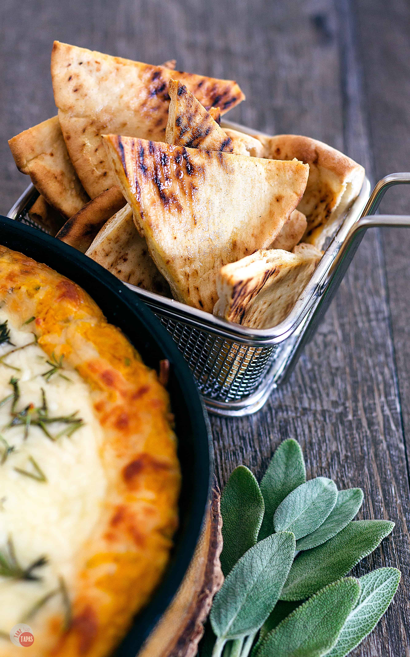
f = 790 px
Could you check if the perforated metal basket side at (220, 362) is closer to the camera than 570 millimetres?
yes

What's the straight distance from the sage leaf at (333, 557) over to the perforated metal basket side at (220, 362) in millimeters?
95 millimetres

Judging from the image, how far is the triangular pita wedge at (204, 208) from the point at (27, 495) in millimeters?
138 millimetres

